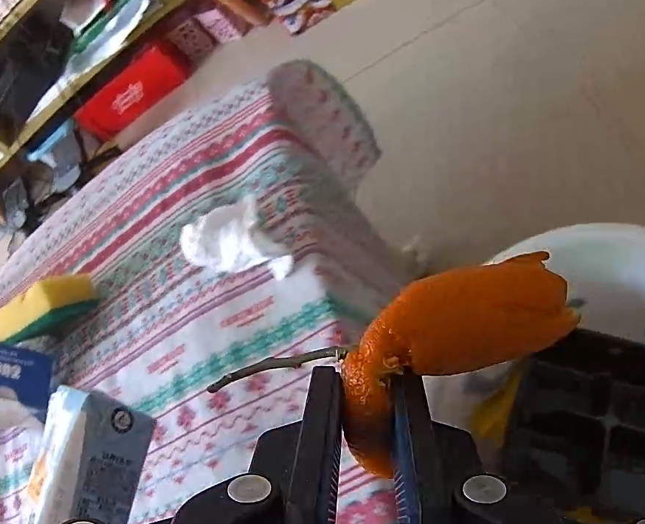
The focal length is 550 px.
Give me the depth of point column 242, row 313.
approx. 35.4cm
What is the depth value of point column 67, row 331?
approx. 45.3cm
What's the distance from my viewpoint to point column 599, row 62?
approx. 66.1cm
